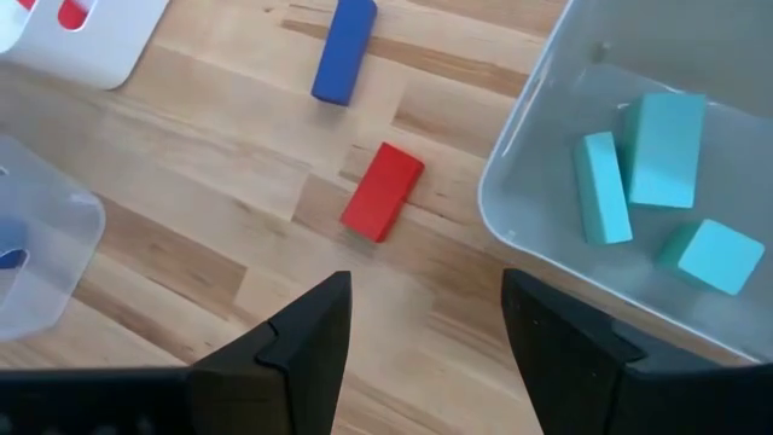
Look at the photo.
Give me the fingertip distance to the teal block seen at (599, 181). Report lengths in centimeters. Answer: 14.8 centimeters.
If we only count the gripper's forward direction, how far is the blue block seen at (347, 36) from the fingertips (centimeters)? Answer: 20.5 centimeters.
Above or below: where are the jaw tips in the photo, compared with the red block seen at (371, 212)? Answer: Below.
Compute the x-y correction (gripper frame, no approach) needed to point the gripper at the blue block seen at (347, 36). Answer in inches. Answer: 1.7 inches left / 3.1 inches up.
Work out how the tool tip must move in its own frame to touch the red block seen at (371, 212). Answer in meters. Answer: 0.026 meters left / 0.031 meters down / 0.148 meters forward.
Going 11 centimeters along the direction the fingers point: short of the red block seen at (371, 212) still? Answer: Yep.
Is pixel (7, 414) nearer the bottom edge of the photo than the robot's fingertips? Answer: Yep.
